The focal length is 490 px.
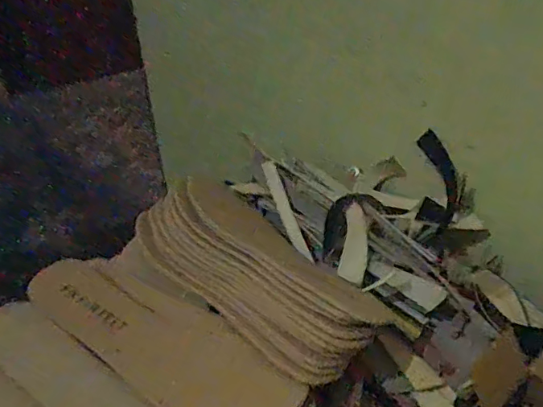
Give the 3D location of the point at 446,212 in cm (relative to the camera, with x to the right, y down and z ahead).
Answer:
(16.6, 0.9, 45.5)

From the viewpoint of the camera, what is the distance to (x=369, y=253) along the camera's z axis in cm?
43.9

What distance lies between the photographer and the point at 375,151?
544mm

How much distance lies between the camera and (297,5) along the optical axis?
48.1 centimetres

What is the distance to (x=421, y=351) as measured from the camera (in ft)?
1.330

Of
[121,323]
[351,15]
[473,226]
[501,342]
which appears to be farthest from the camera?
[351,15]

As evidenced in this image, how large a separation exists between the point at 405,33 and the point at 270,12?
0.155 metres

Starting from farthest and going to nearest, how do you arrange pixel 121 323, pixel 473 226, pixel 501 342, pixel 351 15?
pixel 351 15, pixel 473 226, pixel 501 342, pixel 121 323

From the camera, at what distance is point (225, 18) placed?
0.441 m

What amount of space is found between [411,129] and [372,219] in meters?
0.143

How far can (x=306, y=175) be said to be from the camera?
517 mm

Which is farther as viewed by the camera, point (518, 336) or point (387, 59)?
point (387, 59)

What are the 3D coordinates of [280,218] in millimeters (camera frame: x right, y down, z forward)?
(9, 15, 477)

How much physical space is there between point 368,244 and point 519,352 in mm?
154

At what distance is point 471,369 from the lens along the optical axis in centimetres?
40.0

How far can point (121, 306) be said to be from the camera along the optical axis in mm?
299

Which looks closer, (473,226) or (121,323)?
(121,323)

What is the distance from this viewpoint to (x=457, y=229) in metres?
0.456

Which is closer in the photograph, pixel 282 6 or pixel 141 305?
pixel 141 305

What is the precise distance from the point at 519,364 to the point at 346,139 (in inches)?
10.94

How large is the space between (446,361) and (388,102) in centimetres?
28.1

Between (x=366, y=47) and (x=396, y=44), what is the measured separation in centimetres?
3.4

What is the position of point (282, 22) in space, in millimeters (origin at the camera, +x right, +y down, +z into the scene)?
(11, -178, 479)
